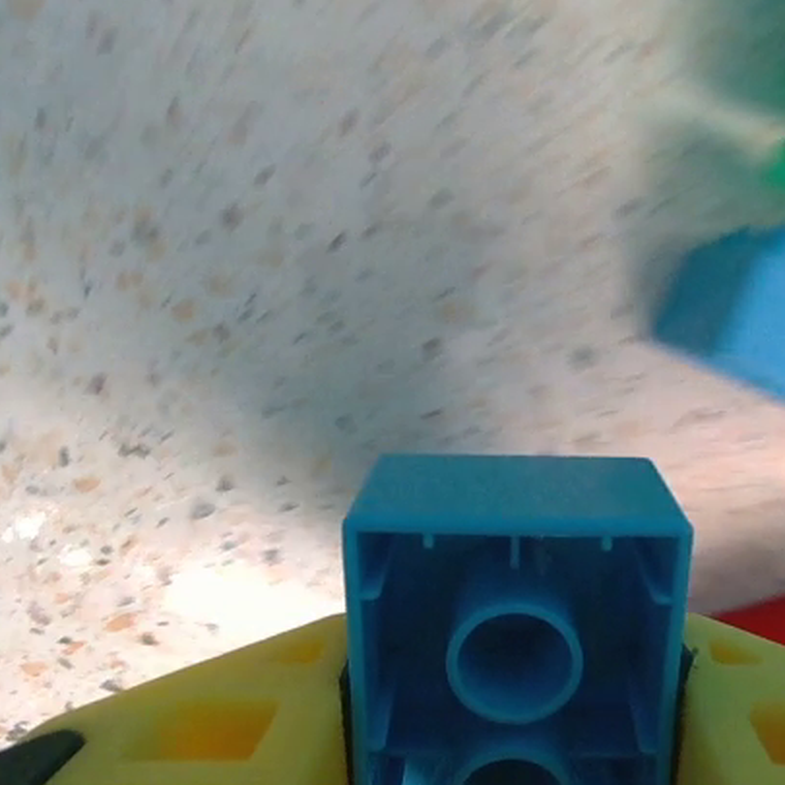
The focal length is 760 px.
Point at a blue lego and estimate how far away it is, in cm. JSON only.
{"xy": [516, 584], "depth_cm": 7.8}
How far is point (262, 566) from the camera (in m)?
0.138
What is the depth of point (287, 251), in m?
0.131
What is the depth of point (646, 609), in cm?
8.1
